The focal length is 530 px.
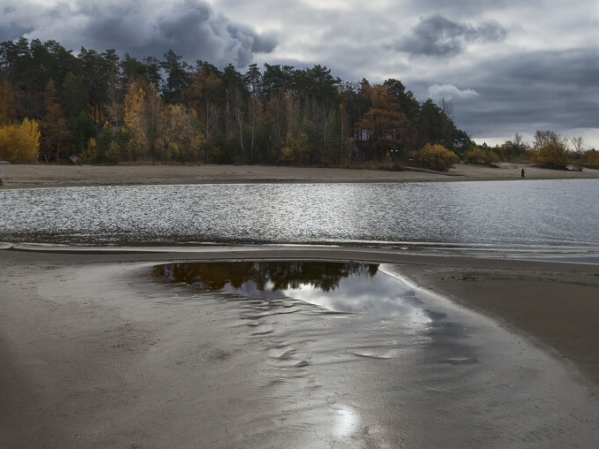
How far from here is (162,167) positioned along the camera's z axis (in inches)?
2667

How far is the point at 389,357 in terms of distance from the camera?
7.38 metres

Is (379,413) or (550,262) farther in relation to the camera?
(550,262)

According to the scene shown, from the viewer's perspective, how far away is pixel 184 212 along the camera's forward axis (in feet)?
101

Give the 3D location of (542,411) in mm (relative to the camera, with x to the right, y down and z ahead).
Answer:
(2669, 2056, 5420)

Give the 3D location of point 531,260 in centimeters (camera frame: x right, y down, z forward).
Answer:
(739, 114, 1595)

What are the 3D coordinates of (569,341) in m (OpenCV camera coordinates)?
(4.30, 1.87, 7.86)

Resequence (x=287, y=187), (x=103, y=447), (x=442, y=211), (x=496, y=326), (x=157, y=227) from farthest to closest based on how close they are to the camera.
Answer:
(x=287, y=187)
(x=442, y=211)
(x=157, y=227)
(x=496, y=326)
(x=103, y=447)

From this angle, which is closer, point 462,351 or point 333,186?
point 462,351

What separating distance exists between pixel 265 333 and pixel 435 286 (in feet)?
17.9

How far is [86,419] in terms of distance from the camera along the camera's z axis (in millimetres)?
5357

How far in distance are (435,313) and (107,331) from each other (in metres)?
5.81

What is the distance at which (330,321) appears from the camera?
373 inches

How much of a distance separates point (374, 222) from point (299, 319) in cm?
1866

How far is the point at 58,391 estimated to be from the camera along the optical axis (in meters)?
6.02

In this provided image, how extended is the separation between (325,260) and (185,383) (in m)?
10.5

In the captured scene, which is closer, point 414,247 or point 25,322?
point 25,322

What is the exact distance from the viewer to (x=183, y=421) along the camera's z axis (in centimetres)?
533

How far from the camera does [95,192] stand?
44.5m

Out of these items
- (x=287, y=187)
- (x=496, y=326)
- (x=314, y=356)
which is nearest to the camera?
(x=314, y=356)

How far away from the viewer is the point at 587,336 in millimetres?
8038

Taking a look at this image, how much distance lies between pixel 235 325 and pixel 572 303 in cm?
675

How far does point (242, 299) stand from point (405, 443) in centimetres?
685
